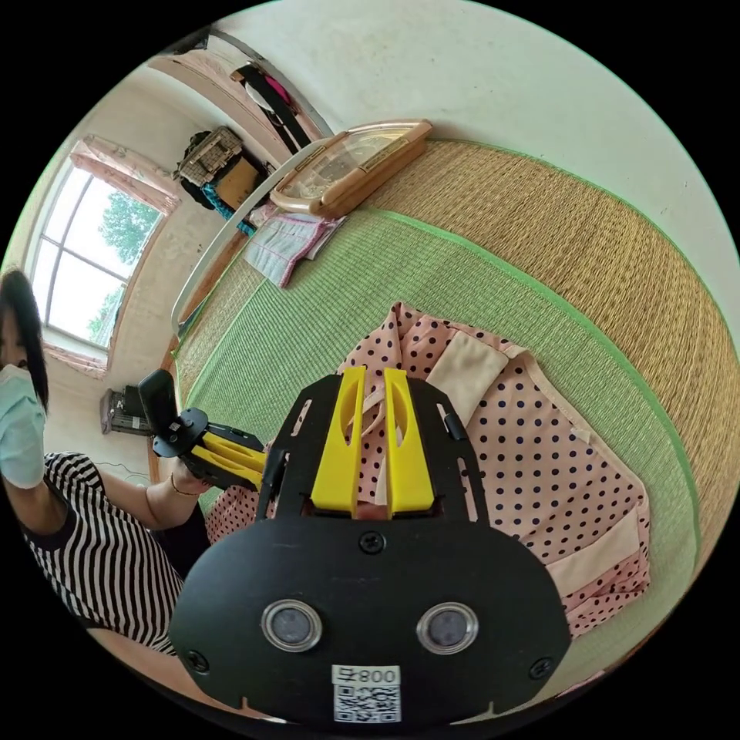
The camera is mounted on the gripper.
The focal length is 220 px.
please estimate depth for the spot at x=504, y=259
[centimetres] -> 20.2 centimetres
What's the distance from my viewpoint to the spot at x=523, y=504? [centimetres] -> 14.7 centimetres
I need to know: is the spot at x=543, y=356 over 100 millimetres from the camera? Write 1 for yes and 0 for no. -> 1
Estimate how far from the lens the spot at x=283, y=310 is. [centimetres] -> 35.6 centimetres
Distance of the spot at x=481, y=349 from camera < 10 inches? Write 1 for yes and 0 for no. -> 1
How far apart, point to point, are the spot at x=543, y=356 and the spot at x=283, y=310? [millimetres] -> 386 millimetres
